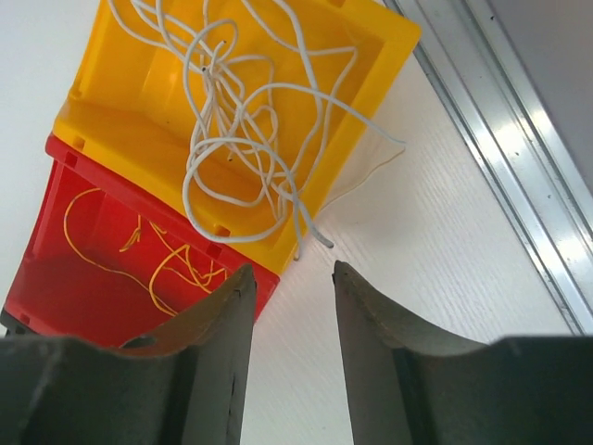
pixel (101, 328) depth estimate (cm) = 23.3
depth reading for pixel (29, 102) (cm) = 28.1
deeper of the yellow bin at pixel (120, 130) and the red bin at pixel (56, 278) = red bin
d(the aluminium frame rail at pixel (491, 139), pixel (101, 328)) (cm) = 27.2
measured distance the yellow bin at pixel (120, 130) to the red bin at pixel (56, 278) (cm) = 11.8
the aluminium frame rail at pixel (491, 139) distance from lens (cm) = 21.5
